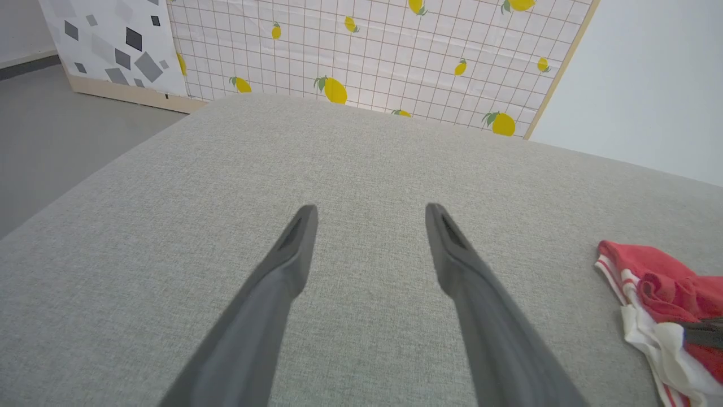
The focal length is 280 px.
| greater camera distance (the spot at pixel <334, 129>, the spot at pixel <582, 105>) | The spot at pixel <582, 105> |
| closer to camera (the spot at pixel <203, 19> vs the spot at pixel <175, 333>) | The spot at pixel <175, 333> |
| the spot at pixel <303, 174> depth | 11.2 inches |
